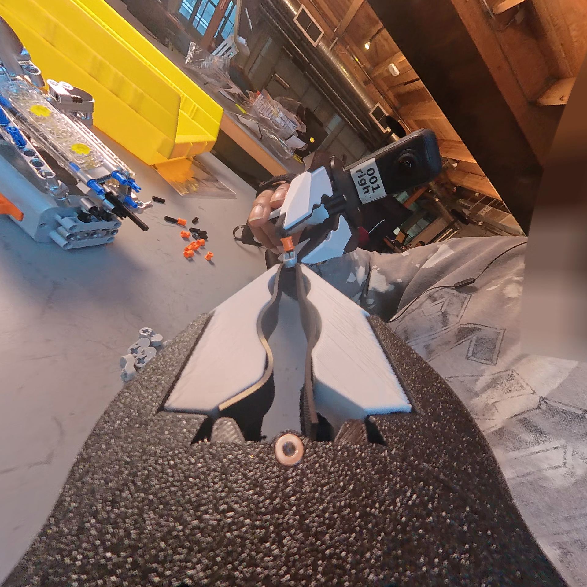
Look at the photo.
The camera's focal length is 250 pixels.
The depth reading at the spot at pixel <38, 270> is 158 millimetres.
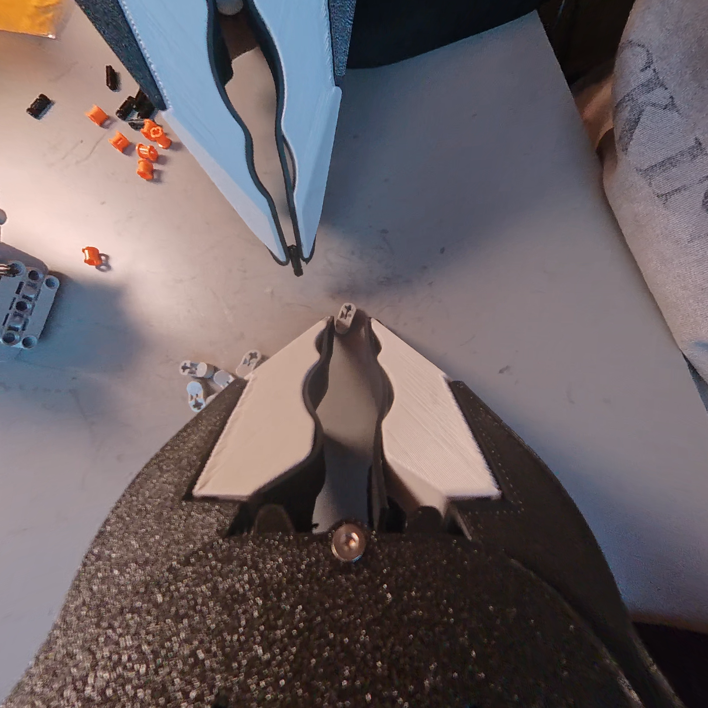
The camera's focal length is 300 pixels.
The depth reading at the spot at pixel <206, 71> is 98 millimetres.
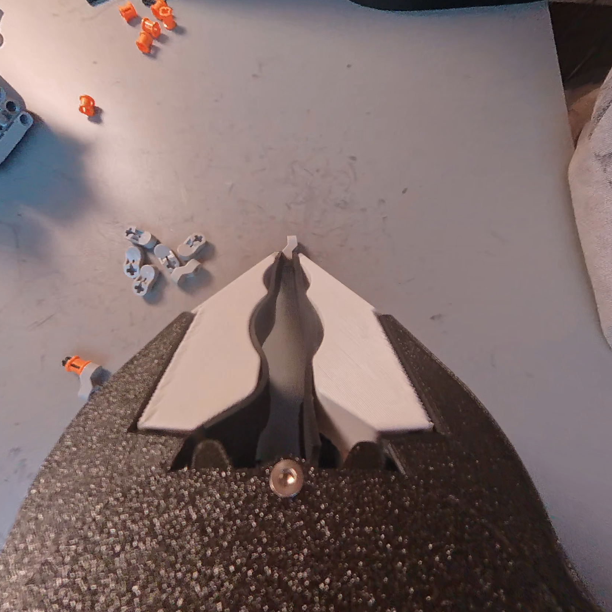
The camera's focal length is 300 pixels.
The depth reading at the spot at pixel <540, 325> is 160 millimetres.
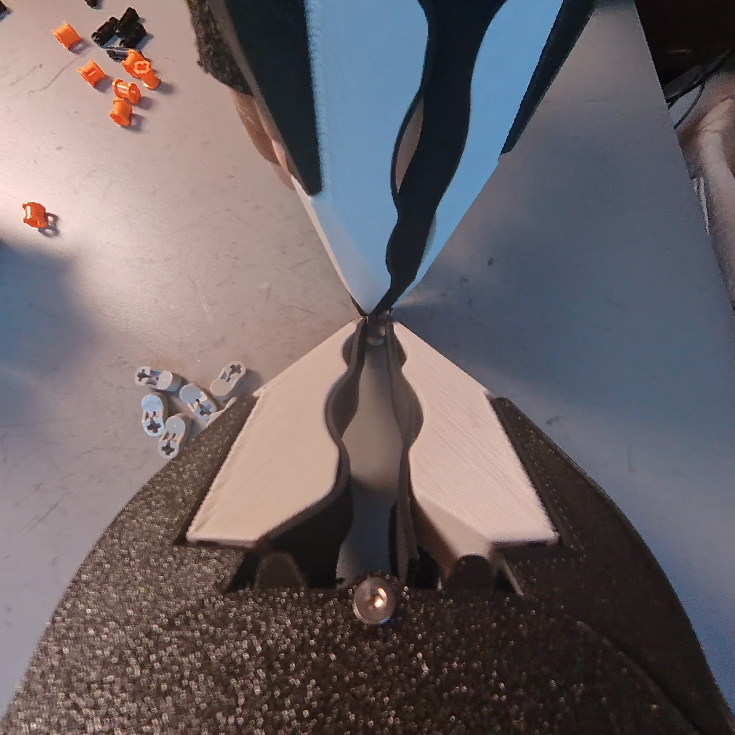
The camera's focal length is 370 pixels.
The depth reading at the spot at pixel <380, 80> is 73 millimetres.
